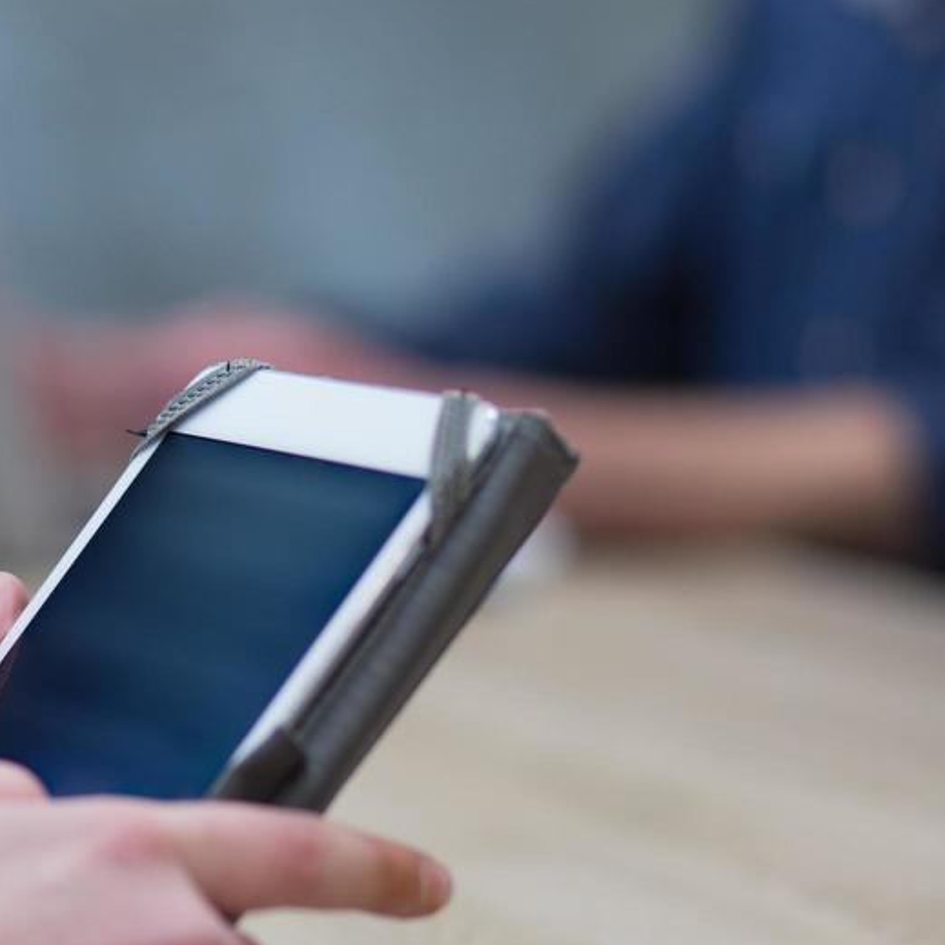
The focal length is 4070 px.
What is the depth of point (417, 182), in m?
3.260
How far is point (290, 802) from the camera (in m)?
0.924
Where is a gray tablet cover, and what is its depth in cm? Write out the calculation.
Position in the image: (414, 598)
Opposite edges: (275, 802), (505, 416)
Size in pixels = sqrt((505 - 275)^2 + (802 - 416)^2) = 449 px
Real size: about 10.2 cm
Distance = focal length * real size / size in pixels = 4070 * 10.2 / 449 = 92.5 cm
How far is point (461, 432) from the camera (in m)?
0.930
